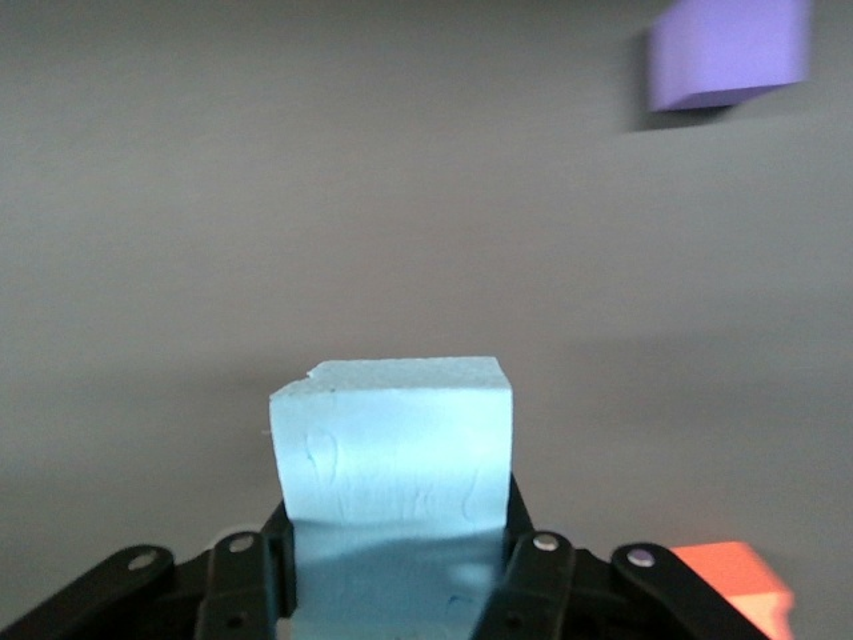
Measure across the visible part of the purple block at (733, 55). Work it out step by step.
Real size ≈ 10.9 cm
Endpoints: (649, 55), (807, 55)
Size in pixels = 807 − 649 = 158 px
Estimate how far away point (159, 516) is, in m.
0.438
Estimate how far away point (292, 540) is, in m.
0.130
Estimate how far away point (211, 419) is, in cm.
42.0
